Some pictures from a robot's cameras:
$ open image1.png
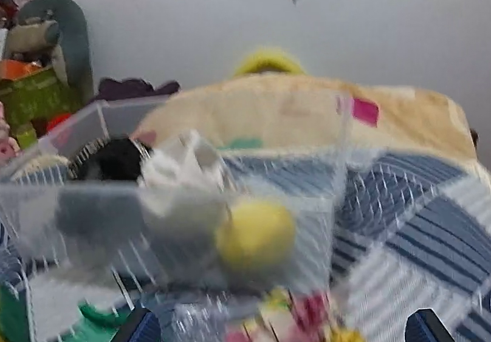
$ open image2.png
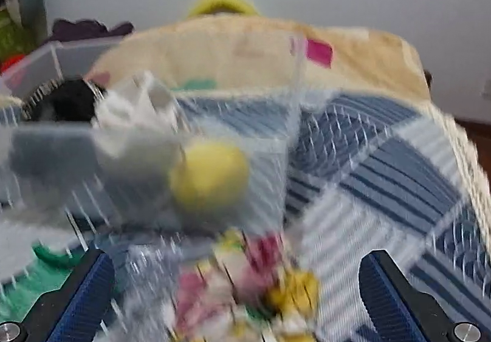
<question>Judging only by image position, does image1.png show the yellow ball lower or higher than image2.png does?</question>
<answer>lower</answer>
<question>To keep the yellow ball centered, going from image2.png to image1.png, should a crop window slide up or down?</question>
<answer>down</answer>
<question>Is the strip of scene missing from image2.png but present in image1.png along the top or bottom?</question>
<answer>top</answer>
